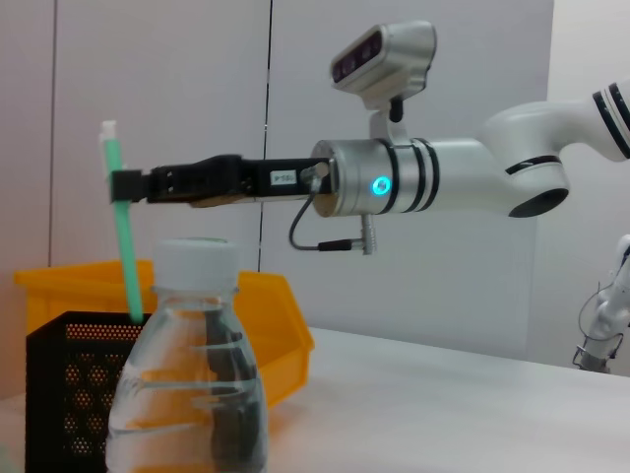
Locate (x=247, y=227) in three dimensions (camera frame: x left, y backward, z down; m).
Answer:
(0.093, -0.916, -0.018)

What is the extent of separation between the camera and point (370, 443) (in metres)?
0.48

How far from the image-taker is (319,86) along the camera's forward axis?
0.88m

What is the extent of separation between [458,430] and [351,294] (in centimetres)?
37.3

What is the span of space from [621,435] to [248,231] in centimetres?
56.6

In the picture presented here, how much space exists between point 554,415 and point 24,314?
1.632ft

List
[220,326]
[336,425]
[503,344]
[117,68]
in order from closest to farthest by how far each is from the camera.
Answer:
1. [220,326]
2. [336,425]
3. [117,68]
4. [503,344]

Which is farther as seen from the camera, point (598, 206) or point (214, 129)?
point (598, 206)

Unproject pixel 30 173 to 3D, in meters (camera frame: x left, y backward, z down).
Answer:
(0.251, -0.545, -0.059)

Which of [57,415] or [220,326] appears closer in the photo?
[220,326]

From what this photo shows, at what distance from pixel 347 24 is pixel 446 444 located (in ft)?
1.99

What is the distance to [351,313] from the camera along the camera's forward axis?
88.0cm

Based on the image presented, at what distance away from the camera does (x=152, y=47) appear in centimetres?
68.9

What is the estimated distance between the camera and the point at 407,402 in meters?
0.58

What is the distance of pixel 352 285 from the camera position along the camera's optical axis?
0.88 metres

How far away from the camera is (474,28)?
2.611 feet

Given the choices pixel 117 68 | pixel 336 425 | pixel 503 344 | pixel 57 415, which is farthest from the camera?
pixel 503 344

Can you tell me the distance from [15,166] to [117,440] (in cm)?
39.4

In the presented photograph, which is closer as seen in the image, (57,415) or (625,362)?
(57,415)

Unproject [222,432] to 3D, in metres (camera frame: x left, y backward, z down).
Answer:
(0.029, -0.205, 0.066)

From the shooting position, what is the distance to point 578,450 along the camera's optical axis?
1.605 feet

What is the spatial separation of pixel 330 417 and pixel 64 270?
270 mm

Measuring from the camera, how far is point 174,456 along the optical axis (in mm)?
202
